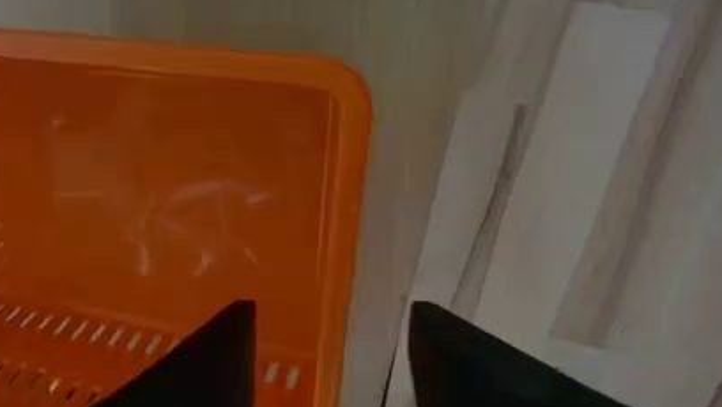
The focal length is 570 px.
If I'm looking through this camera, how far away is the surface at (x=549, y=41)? 289mm from the camera.
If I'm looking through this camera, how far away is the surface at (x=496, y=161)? 311mm from the camera.
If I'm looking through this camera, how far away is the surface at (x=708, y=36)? 281mm from the camera.
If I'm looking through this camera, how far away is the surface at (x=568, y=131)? 302mm from the camera.
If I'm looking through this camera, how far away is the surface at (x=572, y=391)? 74mm from the camera.
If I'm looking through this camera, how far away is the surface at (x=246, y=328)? 91mm from the camera.
